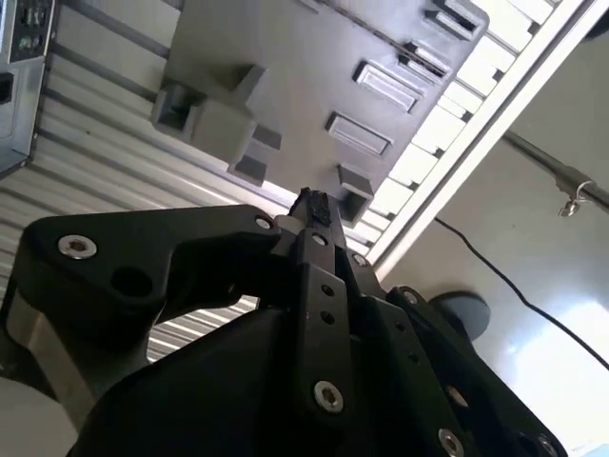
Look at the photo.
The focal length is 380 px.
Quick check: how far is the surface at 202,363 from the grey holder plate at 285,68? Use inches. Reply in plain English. The actual distance between the surface at 202,363 and the grey holder plate at 285,68 is close to 11.3 in.
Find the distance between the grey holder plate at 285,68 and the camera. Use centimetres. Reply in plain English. Seen from the camera, the grey holder plate at 285,68 lies at a depth of 30.7 cm.
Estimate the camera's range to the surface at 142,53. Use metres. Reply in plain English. The surface at 142,53 is at a depth of 0.308 m.
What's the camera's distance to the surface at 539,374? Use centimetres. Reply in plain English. The depth of the surface at 539,374 is 178.6 cm.
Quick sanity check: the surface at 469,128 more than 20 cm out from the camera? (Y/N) Y.
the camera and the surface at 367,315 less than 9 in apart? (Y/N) Y.
